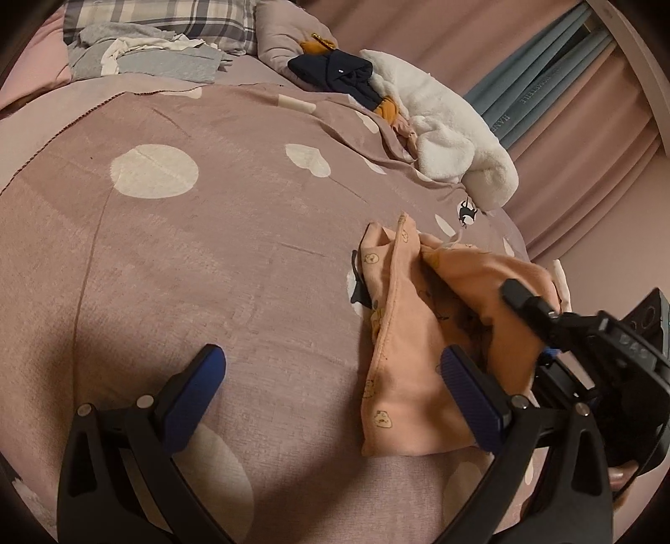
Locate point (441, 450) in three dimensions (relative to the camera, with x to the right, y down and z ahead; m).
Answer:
(0.066, 0.110, 0.122)

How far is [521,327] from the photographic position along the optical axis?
0.411 ft

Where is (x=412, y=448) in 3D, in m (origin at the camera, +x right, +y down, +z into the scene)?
(0.043, 0.100, 0.117)

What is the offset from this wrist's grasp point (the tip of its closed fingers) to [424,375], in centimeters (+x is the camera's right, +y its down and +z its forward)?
(5.7, 3.0, 1.7)

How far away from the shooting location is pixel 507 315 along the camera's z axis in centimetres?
13.6

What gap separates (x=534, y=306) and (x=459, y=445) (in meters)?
0.097

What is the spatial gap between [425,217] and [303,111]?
0.268 meters

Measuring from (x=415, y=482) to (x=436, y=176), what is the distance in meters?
0.587

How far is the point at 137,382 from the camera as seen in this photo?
0.230ft

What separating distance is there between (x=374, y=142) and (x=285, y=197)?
33.9 centimetres

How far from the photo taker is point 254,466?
78 millimetres

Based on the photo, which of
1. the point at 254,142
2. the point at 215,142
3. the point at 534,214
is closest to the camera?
the point at 215,142

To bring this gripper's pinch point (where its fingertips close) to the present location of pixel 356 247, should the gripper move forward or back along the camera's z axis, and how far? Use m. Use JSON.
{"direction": "forward", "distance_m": 0.093}

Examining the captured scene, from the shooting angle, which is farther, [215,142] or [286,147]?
[286,147]

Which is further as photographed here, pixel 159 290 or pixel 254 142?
pixel 254 142

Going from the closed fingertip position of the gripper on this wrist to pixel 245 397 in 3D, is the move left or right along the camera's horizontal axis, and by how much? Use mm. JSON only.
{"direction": "left", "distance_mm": 38}

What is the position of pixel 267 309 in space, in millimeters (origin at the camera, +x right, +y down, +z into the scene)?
(-36, 18, 131)

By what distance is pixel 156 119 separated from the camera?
0.502 ft

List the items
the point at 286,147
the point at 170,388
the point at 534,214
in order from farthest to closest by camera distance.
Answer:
the point at 534,214 → the point at 286,147 → the point at 170,388

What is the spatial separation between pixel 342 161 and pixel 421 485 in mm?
364

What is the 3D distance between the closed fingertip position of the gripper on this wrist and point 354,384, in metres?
0.030

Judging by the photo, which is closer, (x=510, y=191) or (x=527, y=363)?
(x=527, y=363)

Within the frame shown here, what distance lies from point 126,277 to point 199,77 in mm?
329

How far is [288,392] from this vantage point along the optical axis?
10.9 cm

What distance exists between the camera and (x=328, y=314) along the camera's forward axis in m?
0.155

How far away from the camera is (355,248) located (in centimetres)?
21.9

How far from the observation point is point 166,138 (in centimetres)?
15.0
